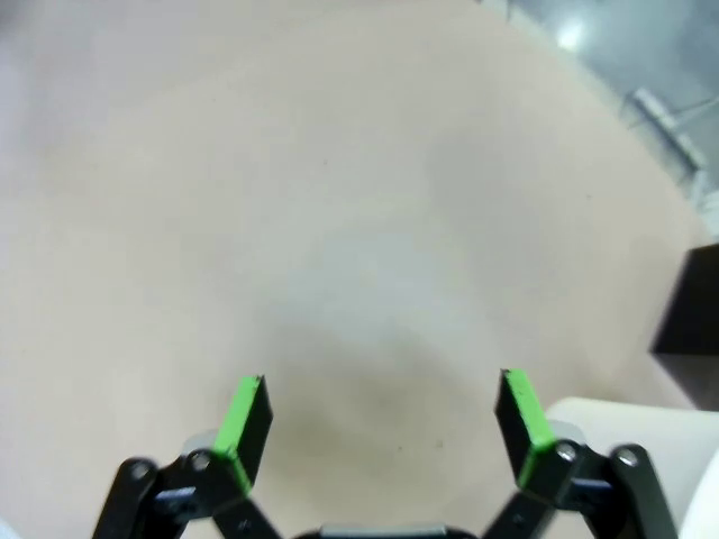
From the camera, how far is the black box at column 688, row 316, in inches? 10.2 inches
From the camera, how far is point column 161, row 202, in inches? 9.8 inches
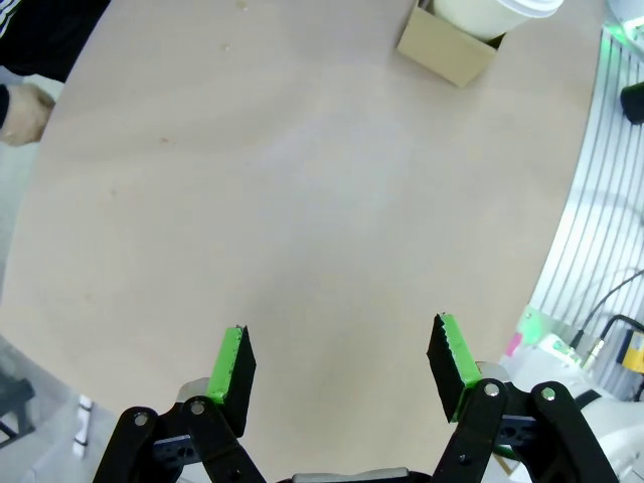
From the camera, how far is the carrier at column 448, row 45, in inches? 11.3 inches
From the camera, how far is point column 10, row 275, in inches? 13.6 inches
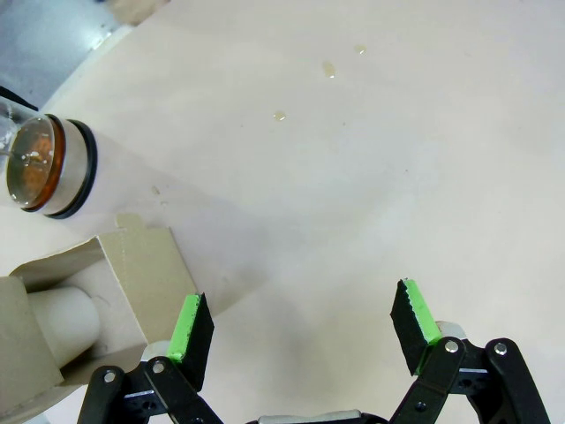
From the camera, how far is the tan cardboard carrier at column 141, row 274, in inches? 7.1 inches
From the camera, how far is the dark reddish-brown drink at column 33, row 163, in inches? 7.9 inches
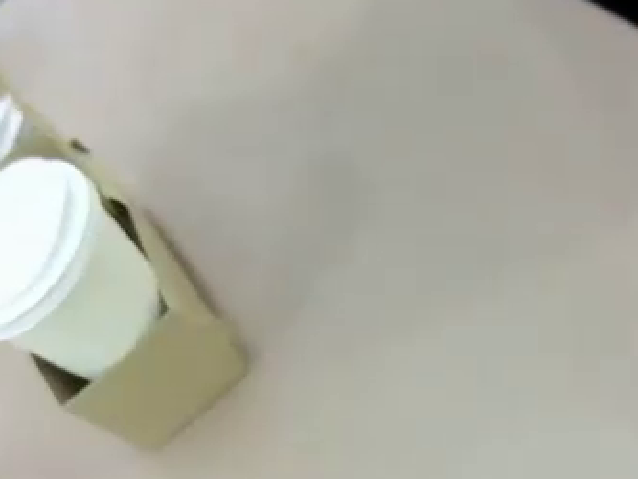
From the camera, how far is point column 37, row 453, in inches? 17.7 inches
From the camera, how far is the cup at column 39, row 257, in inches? 12.4 inches
